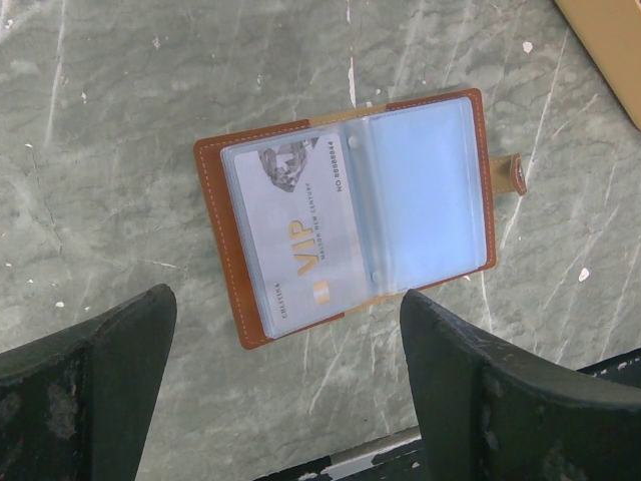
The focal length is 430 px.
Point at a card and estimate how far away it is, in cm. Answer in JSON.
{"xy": [309, 286], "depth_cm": 21.5}
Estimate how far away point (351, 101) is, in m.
0.22
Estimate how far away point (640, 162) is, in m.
0.30
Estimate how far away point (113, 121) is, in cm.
18.5
